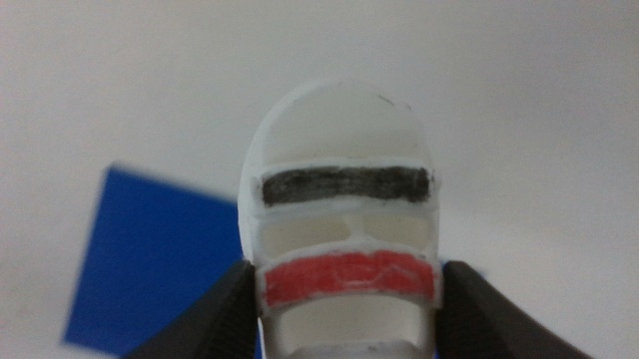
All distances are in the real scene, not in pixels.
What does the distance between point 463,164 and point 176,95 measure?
0.512ft

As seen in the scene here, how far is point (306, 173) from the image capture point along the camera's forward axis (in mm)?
99

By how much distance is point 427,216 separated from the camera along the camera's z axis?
8.63 inches

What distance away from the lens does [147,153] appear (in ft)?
0.770

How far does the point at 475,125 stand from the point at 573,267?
95 millimetres

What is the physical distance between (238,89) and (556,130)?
17.2 centimetres

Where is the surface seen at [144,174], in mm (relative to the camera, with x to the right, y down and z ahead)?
(-88, -2, 227)

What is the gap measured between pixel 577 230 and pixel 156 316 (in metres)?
0.228

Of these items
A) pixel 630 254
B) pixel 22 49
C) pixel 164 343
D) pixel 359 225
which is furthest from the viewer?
pixel 630 254

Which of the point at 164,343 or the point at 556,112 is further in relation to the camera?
the point at 556,112

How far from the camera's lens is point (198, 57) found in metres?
0.233

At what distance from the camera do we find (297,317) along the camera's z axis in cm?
9.6

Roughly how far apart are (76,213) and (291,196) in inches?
6.86

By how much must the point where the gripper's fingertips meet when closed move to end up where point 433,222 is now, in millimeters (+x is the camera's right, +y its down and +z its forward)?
(51, -9, 110)

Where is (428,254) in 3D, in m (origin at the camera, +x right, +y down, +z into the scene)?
(0.054, 0.038, 0.224)

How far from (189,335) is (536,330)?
63 mm

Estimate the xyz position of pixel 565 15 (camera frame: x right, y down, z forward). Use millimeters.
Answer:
(131, -87, 243)

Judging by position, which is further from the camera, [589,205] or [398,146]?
[589,205]

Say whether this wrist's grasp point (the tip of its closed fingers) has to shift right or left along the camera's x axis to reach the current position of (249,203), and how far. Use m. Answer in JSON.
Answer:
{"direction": "left", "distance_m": 0.023}

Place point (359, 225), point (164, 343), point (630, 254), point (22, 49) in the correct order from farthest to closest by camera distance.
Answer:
point (630, 254)
point (22, 49)
point (359, 225)
point (164, 343)

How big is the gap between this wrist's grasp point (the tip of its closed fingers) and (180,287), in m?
0.138

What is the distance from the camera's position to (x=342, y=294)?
0.094m

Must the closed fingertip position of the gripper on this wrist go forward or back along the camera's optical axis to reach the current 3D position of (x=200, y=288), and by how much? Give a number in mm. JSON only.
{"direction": "forward", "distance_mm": 113}

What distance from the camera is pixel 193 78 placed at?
9.20 inches

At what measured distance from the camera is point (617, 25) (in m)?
0.244

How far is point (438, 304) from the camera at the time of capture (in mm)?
110

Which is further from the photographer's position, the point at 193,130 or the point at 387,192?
the point at 193,130
